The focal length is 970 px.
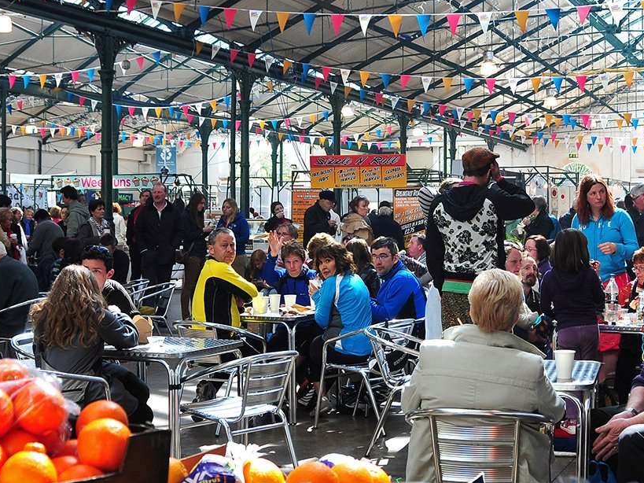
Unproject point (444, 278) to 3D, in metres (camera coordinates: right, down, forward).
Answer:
(0.72, 0.22, 5.70)

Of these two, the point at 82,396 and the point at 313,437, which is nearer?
the point at 82,396

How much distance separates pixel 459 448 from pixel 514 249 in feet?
11.8

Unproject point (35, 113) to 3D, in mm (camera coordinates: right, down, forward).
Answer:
(-8652, -3910, 30708)

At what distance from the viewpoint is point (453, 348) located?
3376 millimetres

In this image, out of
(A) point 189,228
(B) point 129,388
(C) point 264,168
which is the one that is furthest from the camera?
(C) point 264,168

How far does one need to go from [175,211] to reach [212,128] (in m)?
19.0

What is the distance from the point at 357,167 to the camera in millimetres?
16984

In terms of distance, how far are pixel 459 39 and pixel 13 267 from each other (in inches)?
627

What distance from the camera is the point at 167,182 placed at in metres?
32.7

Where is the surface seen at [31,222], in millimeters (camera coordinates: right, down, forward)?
(-5347, -370, 18763)

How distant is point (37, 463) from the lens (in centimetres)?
148

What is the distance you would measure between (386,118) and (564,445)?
29137mm

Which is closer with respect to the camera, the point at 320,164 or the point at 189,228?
the point at 189,228

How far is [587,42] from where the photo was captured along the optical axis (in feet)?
85.0

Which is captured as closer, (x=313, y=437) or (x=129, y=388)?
(x=129, y=388)

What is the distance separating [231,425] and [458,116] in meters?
24.3

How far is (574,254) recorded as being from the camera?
233 inches

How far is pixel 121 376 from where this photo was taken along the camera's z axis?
5078mm

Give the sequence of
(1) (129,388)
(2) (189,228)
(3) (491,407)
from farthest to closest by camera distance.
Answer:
(2) (189,228) → (1) (129,388) → (3) (491,407)

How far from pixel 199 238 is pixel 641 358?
20.9 feet

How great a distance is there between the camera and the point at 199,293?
283 inches

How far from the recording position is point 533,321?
5.49 m
